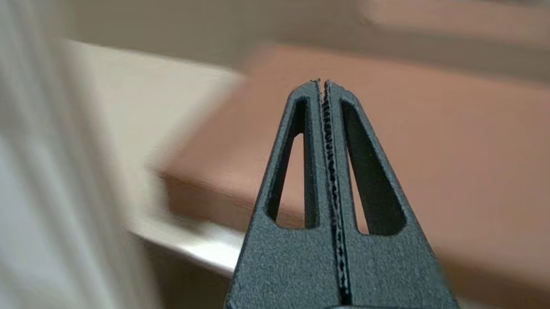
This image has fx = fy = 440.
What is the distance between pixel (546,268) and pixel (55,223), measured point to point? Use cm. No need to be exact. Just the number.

57

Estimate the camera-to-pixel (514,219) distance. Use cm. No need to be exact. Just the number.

54

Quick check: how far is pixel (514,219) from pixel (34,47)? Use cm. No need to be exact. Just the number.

56

